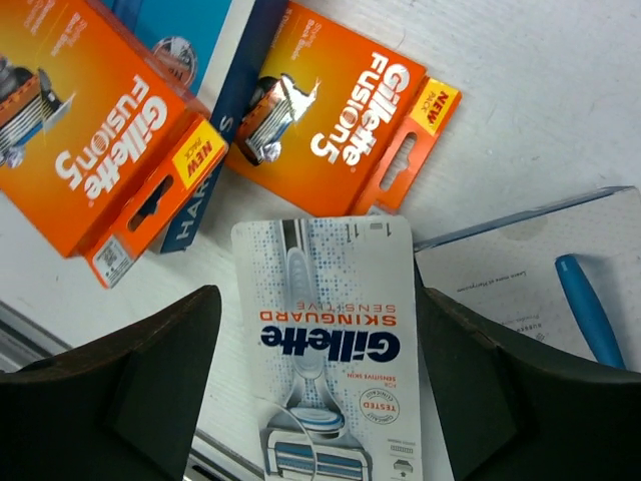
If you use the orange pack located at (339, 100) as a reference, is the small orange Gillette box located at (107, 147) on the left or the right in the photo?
Left.
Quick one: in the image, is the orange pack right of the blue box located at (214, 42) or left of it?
Right.
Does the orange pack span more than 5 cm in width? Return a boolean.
True
